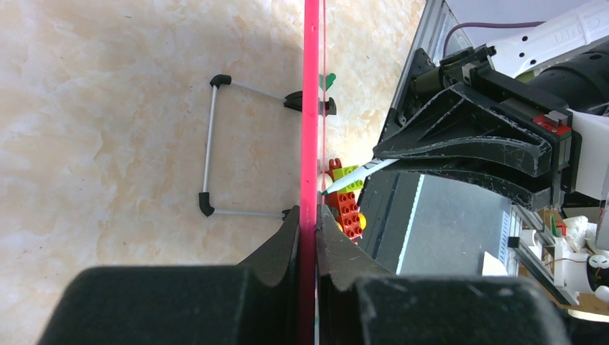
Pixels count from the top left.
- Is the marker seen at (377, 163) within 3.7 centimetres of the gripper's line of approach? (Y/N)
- N
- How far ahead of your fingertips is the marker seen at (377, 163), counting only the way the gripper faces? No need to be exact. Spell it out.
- Nine centimetres
